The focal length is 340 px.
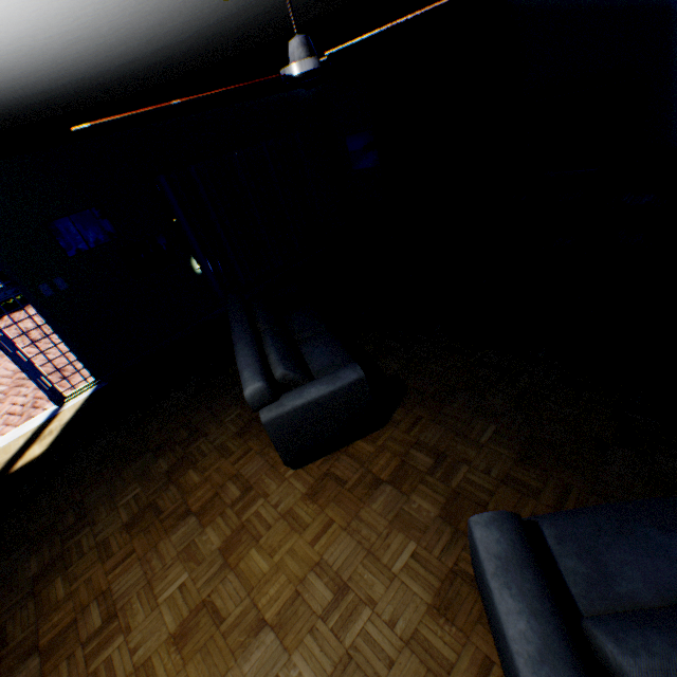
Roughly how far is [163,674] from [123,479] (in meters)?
2.03

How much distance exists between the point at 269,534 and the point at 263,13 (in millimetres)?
3663

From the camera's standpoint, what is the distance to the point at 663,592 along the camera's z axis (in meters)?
1.42

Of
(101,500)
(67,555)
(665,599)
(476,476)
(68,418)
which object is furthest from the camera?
(68,418)

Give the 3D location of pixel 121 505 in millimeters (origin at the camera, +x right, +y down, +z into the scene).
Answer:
(-2165, 1659, 3371)

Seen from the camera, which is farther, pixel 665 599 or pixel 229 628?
pixel 229 628

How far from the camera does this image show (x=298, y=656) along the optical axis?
2.04 m

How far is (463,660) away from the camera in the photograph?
1847 millimetres

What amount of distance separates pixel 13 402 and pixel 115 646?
5790 mm

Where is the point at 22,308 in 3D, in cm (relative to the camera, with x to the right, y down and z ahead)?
(-1034, -99, 1109)

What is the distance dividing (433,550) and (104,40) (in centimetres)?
361

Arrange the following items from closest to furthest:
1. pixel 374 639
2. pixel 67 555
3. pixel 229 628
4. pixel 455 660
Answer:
pixel 455 660 → pixel 374 639 → pixel 229 628 → pixel 67 555

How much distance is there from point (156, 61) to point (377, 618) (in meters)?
4.00

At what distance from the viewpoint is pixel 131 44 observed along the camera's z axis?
1.96 m

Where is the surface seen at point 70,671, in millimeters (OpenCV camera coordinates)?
(-1818, 2255, 2295)

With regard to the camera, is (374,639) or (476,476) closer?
(374,639)

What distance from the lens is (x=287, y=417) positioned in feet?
9.20

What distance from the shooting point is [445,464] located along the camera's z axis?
2.82 meters

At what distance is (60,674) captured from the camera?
2295 millimetres

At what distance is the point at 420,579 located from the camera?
86.8 inches

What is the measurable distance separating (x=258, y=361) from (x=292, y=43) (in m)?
2.22

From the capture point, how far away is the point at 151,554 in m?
2.84
